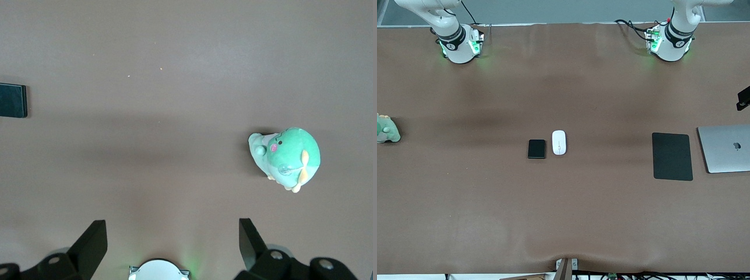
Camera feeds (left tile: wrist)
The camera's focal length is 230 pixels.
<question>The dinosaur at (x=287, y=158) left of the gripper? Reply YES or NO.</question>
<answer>NO</answer>
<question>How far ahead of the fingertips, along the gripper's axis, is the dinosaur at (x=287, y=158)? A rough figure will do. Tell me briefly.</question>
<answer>27 cm forward.</answer>
